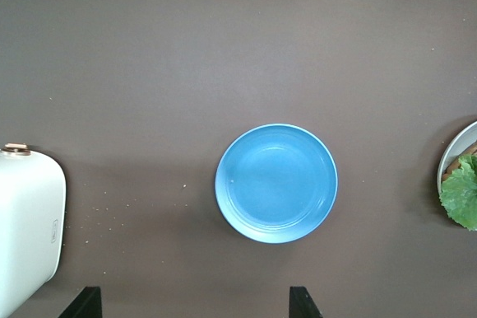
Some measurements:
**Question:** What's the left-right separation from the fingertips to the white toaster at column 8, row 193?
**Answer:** left: 24.6cm

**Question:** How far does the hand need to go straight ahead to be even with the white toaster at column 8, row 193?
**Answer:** 22.7cm

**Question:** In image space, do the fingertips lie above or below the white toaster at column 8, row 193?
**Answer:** below

